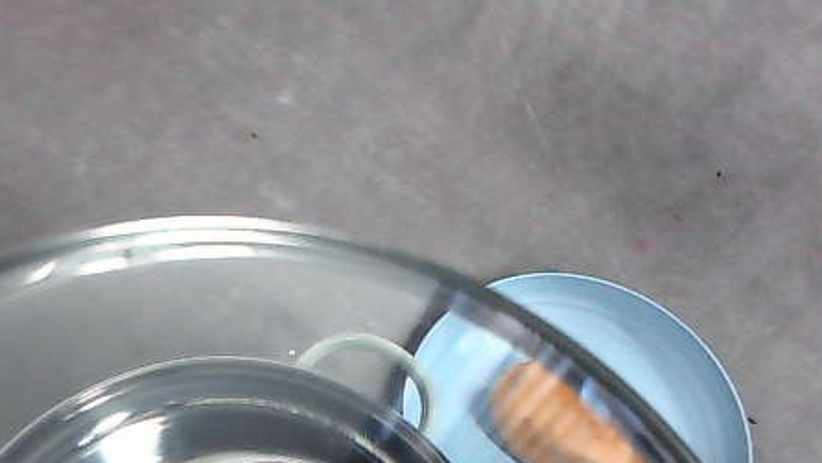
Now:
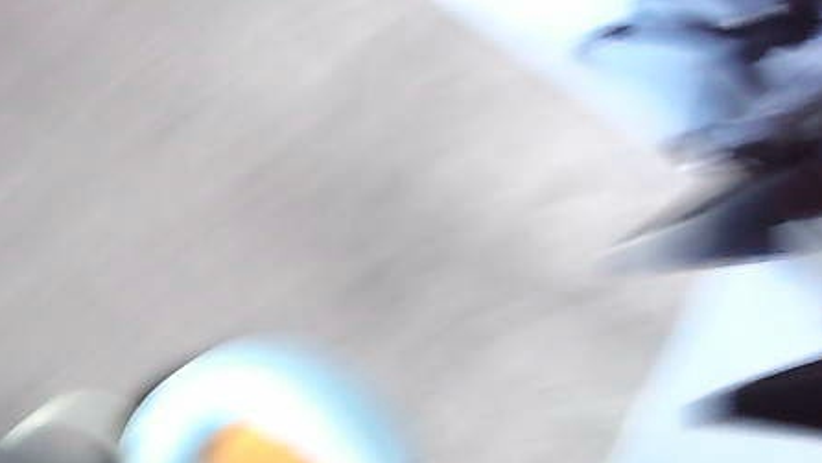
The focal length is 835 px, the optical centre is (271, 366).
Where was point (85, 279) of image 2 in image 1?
[367, 197]
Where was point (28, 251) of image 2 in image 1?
[308, 168]
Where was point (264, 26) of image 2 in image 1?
out of view
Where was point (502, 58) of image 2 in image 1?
out of view
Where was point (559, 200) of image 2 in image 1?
out of view
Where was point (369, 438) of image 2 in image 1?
[699, 385]
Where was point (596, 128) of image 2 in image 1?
out of view
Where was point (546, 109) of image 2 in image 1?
out of view
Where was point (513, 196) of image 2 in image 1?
out of view
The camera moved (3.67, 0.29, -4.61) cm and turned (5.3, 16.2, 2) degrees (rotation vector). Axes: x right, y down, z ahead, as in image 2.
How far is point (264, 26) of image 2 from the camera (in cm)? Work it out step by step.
In image 1: out of view, so can't triangulate
Estimated depth: about 81.2 cm
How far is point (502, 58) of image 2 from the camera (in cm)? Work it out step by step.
In image 1: out of view, so can't triangulate
Estimated depth: about 87.9 cm
